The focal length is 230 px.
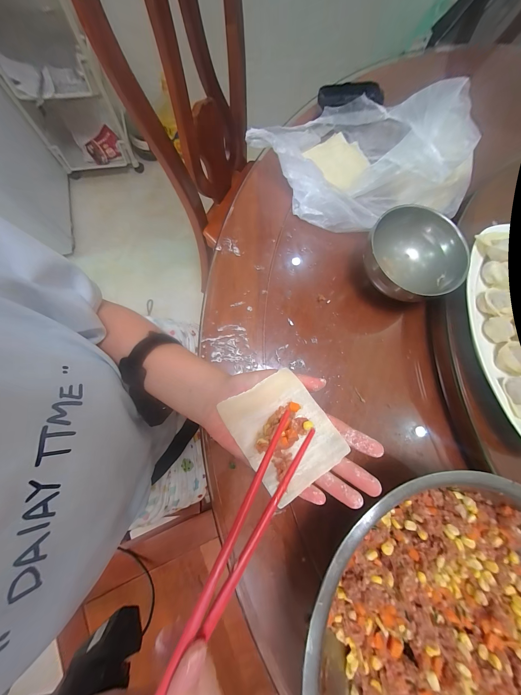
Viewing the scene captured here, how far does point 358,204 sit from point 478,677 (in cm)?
52.1

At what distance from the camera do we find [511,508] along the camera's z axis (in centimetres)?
21.3

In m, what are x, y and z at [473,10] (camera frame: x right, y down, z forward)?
(0.381, -0.603, 0.416)

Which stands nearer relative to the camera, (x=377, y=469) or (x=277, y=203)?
(x=377, y=469)

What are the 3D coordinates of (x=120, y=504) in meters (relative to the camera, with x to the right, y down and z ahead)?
(-0.129, 0.145, 0.214)

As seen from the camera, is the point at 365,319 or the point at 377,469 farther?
the point at 365,319

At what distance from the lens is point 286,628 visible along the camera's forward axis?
0.796 ft

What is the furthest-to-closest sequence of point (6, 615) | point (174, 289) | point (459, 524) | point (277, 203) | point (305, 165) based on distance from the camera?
point (174, 289), point (277, 203), point (305, 165), point (459, 524), point (6, 615)

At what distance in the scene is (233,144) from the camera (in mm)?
594

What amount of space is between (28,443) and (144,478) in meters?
0.147

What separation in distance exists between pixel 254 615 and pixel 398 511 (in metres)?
0.191

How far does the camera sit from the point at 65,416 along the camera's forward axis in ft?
0.554

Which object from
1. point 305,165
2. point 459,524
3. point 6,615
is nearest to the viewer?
point 6,615

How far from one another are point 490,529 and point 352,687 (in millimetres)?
198

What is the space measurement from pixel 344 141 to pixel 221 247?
0.860 feet

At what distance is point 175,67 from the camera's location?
0.403 metres

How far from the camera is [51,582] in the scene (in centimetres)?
16.0

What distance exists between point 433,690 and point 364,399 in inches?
10.15

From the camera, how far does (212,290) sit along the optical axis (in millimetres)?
312

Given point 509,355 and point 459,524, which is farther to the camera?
point 509,355

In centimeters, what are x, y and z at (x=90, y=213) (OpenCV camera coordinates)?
(-65.9, -51.7, 89.9)

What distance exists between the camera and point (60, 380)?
0.168 metres

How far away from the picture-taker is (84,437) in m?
0.180
